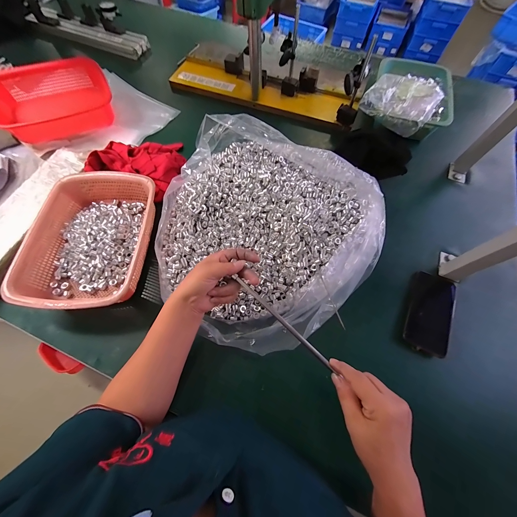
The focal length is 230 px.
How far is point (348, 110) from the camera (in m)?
0.563
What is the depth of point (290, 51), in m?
0.623
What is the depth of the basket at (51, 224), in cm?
47.7
